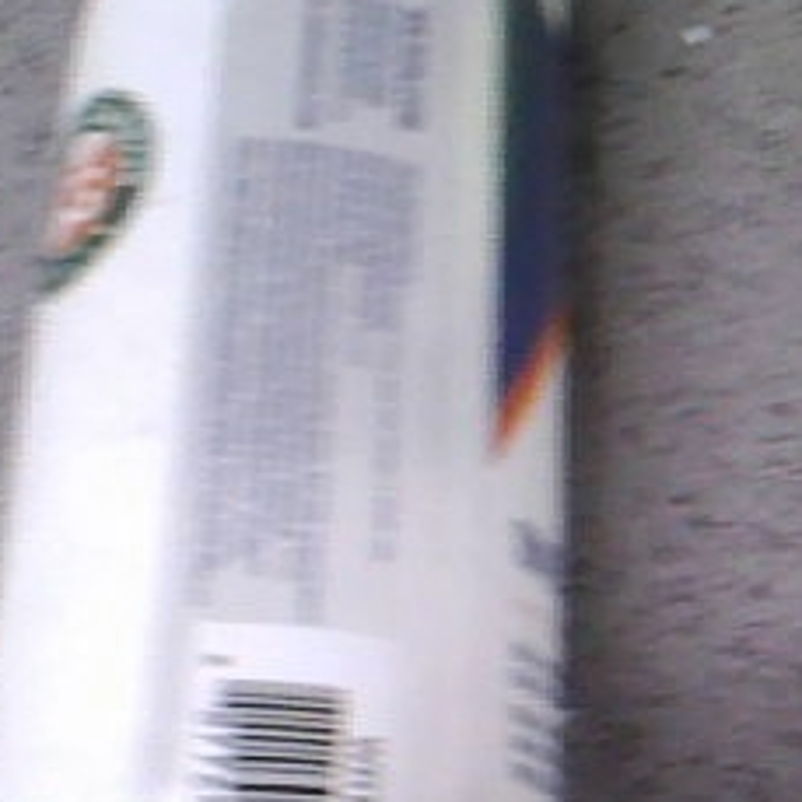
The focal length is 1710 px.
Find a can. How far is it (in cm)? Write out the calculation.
Pixel: (295, 418)
Edges: (24, 396), (567, 398)
Size in pixels = √((567 - 24)² + (398 - 396)²) = 543 px
Real size ≈ 6.7 cm
Distance = focal length × real size / size in pixels = 1710 × 6.7 / 543 = 21.1 cm
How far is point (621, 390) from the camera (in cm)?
27.0
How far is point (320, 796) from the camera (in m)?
0.18
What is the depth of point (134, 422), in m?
0.20
